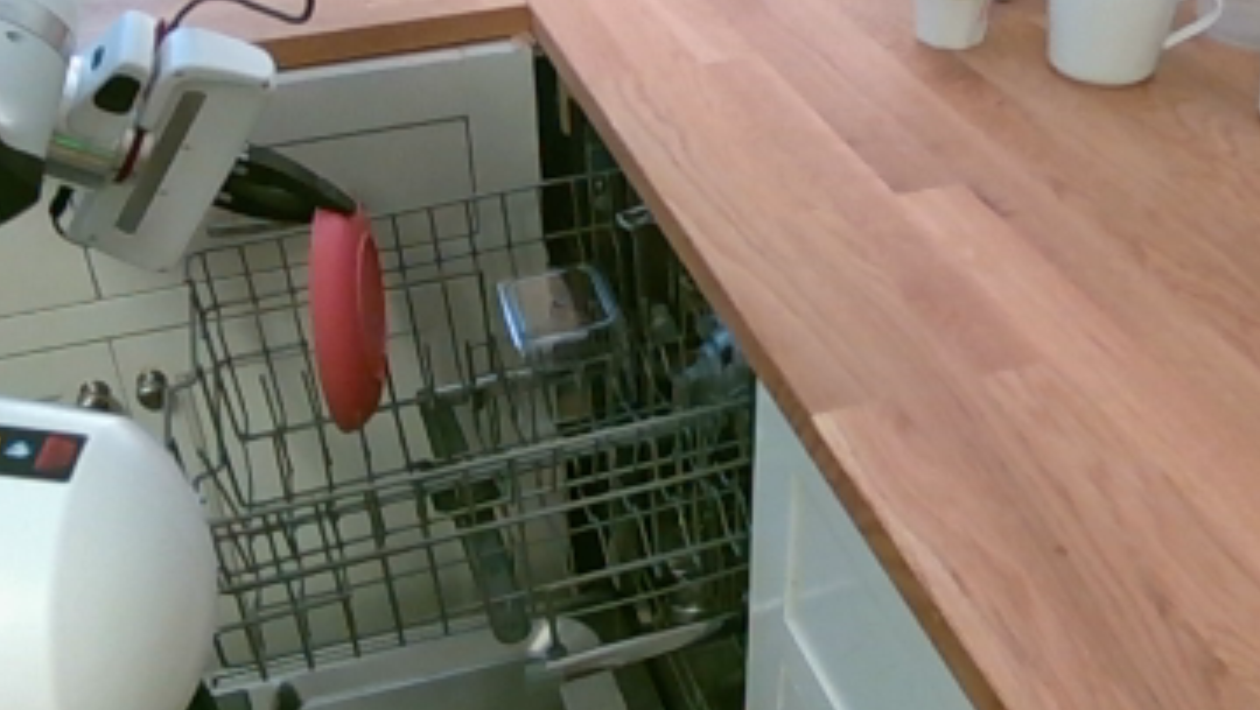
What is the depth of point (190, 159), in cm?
96.5
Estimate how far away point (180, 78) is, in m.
0.908
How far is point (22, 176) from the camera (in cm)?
78.1
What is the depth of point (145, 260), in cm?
102.0
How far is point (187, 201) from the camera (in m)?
0.990
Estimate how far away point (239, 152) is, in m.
0.983
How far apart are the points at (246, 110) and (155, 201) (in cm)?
10.6
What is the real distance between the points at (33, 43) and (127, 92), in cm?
9.7
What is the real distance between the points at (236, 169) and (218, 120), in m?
0.053
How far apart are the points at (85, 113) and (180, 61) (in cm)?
7.0
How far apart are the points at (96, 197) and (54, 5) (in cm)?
18.9
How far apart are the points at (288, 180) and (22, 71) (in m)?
0.241
